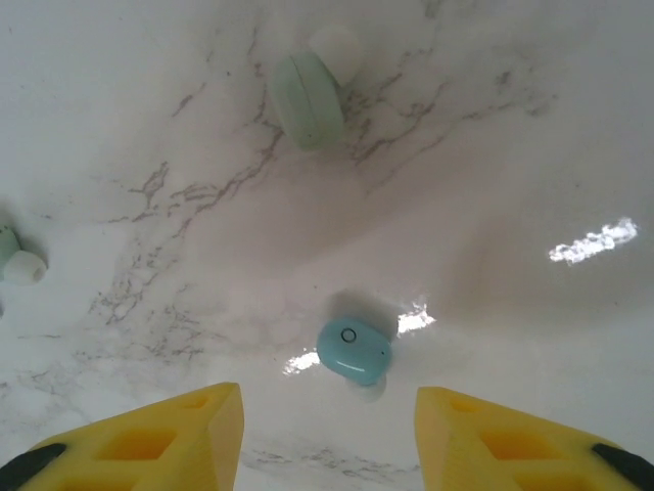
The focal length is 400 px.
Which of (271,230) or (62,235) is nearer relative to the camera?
(271,230)

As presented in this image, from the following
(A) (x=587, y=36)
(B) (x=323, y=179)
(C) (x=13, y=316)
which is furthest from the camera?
(C) (x=13, y=316)

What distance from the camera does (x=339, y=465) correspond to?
14.3cm

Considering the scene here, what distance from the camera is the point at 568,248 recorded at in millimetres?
94

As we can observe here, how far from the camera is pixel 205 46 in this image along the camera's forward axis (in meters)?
0.101

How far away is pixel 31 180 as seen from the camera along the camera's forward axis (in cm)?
13.4

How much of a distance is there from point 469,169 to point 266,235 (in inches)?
2.26

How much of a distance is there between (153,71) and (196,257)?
0.054 metres

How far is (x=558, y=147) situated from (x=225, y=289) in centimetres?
9.9

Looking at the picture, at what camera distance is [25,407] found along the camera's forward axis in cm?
18.8

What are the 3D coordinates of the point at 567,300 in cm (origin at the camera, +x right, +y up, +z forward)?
(5.9, -1.3, 9.9)

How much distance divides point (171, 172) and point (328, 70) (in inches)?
2.18

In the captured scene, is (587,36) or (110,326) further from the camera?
(110,326)

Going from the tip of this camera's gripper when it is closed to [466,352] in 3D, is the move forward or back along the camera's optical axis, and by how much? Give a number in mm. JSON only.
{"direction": "forward", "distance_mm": 19}

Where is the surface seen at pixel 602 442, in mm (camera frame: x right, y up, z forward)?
(45, -31, 65)

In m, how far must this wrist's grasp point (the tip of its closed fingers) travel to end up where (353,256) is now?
0.038

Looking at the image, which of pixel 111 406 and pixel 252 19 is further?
pixel 111 406

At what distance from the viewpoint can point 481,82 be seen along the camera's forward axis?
0.285 ft

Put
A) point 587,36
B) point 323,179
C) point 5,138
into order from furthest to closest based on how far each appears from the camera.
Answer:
point 5,138, point 323,179, point 587,36

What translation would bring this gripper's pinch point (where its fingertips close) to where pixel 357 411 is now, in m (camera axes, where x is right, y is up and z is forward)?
(0.009, -0.018, 0.038)

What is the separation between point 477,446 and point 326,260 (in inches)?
2.46

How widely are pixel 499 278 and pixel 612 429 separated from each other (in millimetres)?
54

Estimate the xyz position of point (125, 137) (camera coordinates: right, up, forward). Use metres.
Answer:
(-0.059, 0.033, 0.118)

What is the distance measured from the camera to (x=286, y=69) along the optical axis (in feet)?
0.303

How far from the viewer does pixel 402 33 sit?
0.287 ft

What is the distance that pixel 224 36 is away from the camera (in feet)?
0.324

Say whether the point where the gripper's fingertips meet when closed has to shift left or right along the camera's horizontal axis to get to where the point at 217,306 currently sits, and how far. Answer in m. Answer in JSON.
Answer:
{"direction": "left", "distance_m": 0.036}
